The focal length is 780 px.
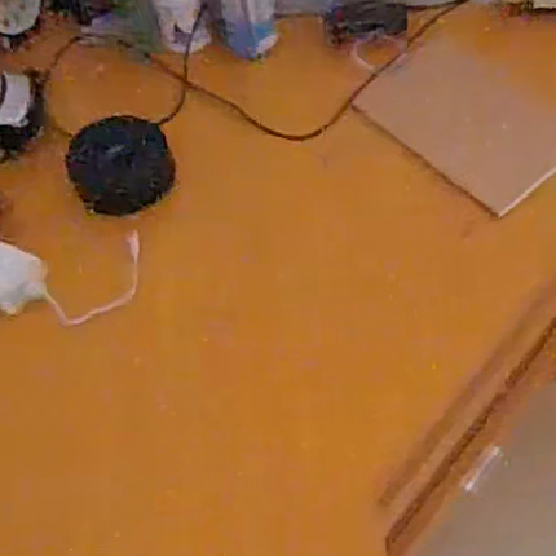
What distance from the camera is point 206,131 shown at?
73.6 centimetres

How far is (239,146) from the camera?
2.404ft

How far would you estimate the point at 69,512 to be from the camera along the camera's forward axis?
2.088ft

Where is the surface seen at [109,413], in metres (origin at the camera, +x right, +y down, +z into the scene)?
(-0.138, 0.115, 0.666)

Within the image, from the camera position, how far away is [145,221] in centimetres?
70.5

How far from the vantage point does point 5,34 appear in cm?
82.3

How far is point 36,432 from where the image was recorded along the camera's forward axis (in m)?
0.64

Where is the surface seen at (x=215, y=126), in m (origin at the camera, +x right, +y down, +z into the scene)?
(-0.055, -0.139, 0.741)

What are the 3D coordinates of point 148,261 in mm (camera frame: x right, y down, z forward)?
(-110, -12, 697)

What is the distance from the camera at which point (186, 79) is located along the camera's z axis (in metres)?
0.77

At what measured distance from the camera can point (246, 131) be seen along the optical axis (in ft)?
2.43

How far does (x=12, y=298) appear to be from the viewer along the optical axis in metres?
0.66
